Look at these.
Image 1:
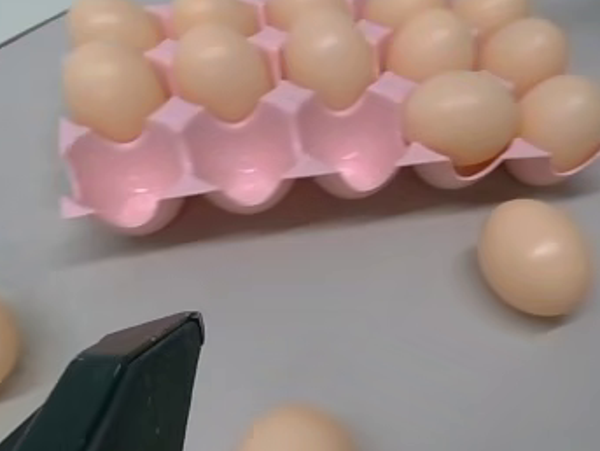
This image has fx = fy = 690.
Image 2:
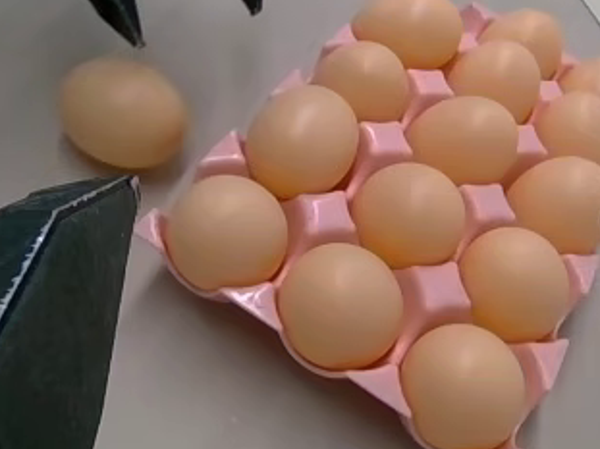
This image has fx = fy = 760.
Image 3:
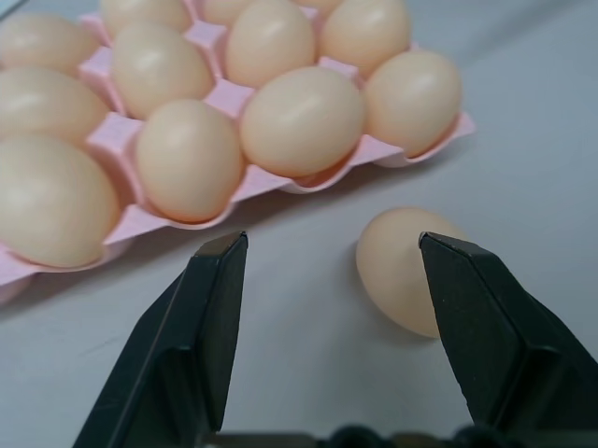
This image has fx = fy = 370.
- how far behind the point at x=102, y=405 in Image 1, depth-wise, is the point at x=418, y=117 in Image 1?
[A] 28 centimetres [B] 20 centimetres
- [B] 20 centimetres
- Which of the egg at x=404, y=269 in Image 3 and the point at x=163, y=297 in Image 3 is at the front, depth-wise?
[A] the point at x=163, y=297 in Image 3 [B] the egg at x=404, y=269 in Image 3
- [A] the point at x=163, y=297 in Image 3
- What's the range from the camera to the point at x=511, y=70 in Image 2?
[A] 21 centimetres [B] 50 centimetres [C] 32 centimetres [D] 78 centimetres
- [C] 32 centimetres
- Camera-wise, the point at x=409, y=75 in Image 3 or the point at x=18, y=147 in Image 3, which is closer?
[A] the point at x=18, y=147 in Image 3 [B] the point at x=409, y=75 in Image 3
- [A] the point at x=18, y=147 in Image 3
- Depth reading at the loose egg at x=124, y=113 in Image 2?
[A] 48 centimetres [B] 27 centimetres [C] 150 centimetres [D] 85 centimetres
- [B] 27 centimetres
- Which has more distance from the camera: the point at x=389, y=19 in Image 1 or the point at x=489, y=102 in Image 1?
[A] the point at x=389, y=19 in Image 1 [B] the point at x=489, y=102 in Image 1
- [A] the point at x=389, y=19 in Image 1
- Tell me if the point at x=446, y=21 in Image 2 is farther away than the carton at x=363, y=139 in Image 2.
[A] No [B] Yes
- [B] Yes
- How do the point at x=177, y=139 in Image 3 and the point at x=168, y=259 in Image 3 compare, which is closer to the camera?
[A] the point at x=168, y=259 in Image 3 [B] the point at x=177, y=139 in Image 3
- [B] the point at x=177, y=139 in Image 3
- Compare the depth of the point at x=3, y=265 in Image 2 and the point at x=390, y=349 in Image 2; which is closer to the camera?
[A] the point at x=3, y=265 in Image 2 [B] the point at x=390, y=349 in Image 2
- [A] the point at x=3, y=265 in Image 2
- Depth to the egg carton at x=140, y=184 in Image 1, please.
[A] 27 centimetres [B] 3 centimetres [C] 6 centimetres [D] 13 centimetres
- [A] 27 centimetres
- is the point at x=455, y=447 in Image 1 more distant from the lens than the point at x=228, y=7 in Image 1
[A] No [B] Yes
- [A] No
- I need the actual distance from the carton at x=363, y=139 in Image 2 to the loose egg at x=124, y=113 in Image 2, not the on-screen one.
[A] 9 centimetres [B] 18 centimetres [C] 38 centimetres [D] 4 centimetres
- [A] 9 centimetres
